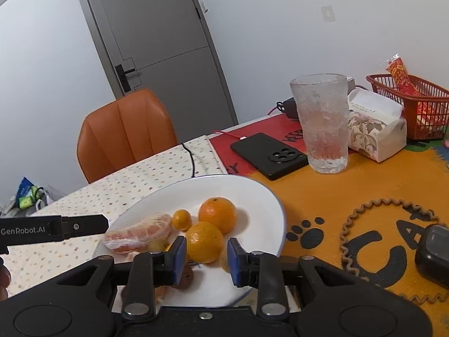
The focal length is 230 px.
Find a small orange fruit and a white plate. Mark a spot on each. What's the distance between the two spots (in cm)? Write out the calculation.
Small orange fruit: at (217, 210), depth ≈ 23.7 cm
White plate: at (261, 227), depth ≈ 21.9 cm
Difference across the image ≈ 4.4 cm
Depth difference = 23.7 − 21.9 = 1.8 cm
Distance = √(difference across the image² + depth difference²) = √(4.4² + 1.8²) = 4.8 cm
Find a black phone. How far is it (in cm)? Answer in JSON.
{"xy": [274, 158], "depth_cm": 34.7}
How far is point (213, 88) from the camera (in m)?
1.830
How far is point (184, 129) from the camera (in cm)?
193.1
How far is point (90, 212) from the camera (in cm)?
42.3
